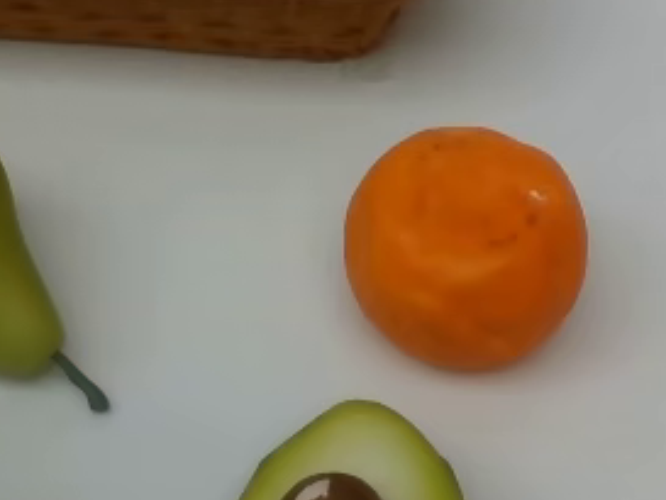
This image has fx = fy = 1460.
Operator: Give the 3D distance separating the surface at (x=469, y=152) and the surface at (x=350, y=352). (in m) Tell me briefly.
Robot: I'd say 0.074 m.
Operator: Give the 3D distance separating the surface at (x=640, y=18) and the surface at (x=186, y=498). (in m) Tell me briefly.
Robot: I'd say 0.266 m.
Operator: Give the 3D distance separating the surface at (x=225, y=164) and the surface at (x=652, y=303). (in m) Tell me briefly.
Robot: I'd say 0.151 m.
